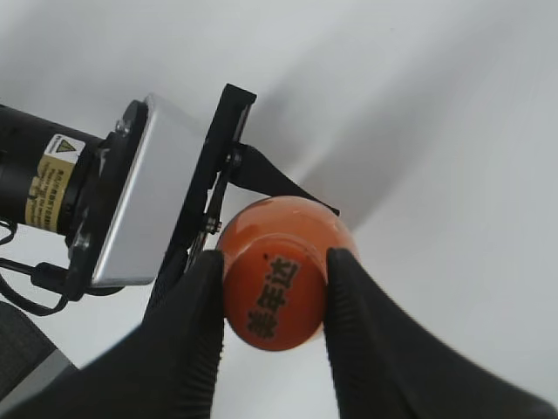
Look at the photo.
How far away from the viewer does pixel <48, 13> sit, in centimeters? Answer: Approximately 38.8 cm.
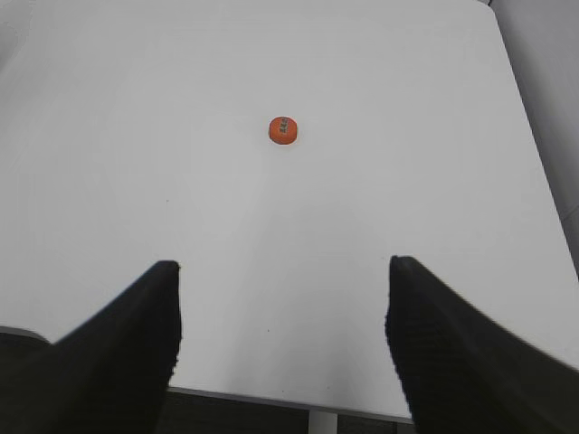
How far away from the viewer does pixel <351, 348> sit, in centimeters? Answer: Approximately 33.9 cm.
